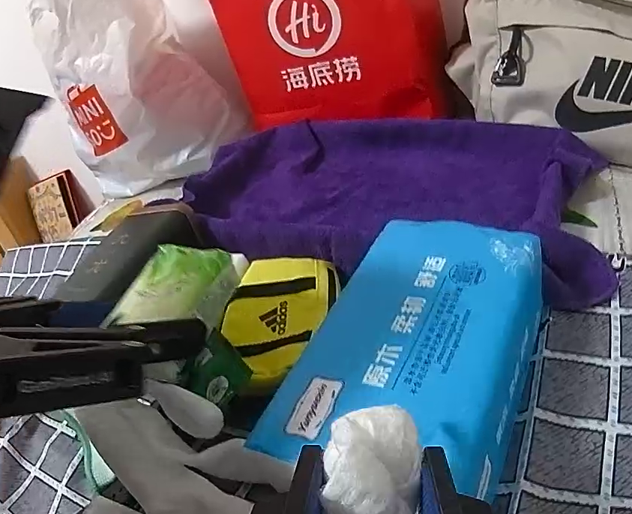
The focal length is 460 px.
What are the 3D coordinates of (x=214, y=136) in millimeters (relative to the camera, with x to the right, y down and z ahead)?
(-129, -155, 566)

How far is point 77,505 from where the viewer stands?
0.224 metres

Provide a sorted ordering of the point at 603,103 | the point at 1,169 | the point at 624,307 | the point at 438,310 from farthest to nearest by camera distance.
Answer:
the point at 603,103 > the point at 624,307 > the point at 438,310 > the point at 1,169

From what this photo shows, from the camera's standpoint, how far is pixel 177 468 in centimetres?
18.5

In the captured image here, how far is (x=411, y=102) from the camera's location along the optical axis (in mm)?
468

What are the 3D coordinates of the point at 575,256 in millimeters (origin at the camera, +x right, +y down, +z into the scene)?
(152, -5, 242)

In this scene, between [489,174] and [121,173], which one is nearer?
[489,174]

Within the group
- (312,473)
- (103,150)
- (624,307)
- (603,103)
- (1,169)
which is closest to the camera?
(312,473)

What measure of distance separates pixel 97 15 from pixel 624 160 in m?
0.578

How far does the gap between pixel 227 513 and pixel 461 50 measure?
478 millimetres

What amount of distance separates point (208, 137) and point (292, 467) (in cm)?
48.5

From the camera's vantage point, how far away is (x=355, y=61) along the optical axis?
461 mm

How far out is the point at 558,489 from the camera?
0.158 m

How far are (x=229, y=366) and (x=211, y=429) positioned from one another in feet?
0.132

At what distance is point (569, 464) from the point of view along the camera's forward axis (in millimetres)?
166

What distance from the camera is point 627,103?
12.71 inches

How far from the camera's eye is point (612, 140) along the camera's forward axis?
1.125ft

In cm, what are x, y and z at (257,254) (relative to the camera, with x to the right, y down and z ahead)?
(-4.5, -0.2, 35.2)

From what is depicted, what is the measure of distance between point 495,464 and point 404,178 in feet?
0.996

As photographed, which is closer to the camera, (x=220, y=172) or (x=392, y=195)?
(x=392, y=195)

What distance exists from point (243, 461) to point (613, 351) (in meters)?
0.193

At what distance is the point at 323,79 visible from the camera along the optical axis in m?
0.490

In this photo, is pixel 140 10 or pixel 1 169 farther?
pixel 140 10
